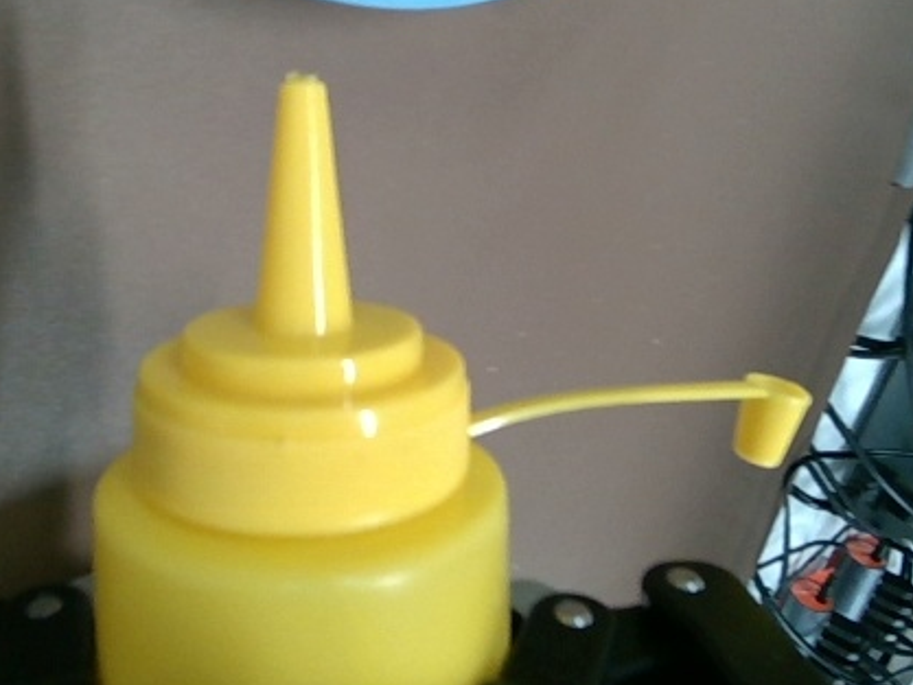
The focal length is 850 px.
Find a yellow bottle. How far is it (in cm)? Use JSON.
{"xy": [303, 585], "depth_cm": 8.0}
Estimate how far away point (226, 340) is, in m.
0.091
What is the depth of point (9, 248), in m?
0.164
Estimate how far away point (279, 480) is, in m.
0.083
